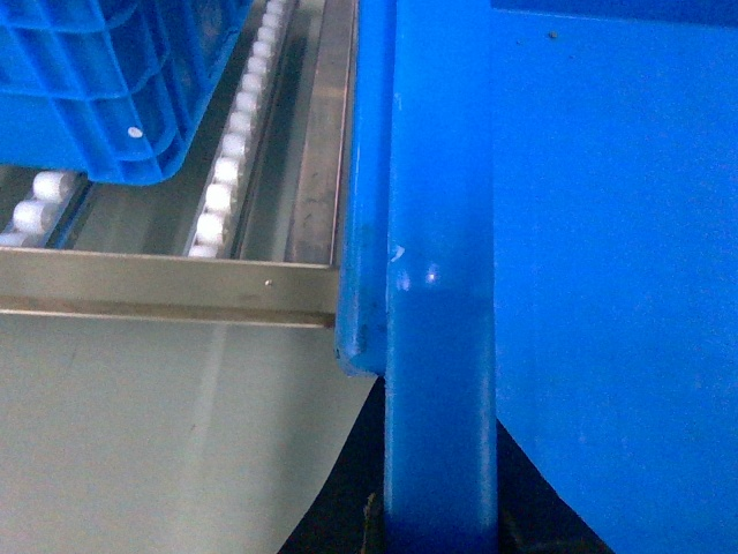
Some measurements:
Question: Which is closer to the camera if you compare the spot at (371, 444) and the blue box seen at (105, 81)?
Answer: the spot at (371, 444)

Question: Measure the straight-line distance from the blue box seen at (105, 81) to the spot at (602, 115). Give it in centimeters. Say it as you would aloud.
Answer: thirty-two centimetres

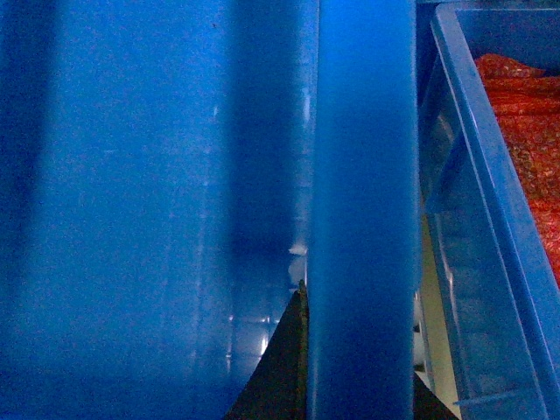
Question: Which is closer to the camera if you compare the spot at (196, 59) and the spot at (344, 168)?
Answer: the spot at (344, 168)

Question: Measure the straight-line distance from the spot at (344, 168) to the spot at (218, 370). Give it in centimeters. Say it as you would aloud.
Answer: eighteen centimetres

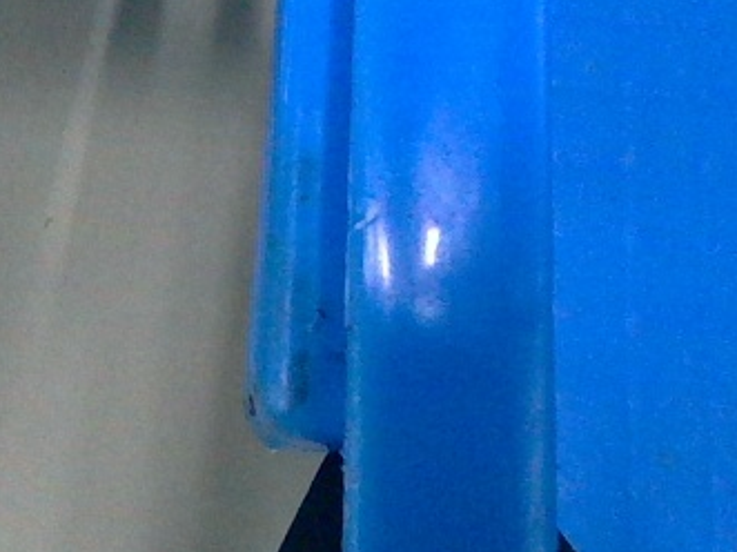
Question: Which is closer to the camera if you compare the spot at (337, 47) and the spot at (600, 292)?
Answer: the spot at (337, 47)

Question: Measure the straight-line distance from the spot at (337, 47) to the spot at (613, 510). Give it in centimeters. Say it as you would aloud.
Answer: sixteen centimetres

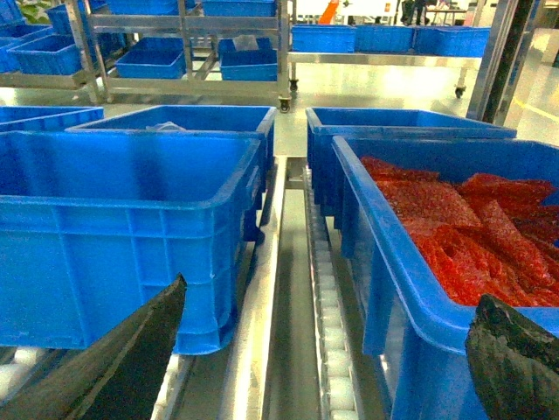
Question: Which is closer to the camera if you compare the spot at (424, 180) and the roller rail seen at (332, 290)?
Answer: the roller rail seen at (332, 290)

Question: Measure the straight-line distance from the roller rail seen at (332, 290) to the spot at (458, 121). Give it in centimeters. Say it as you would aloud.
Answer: fifty-six centimetres

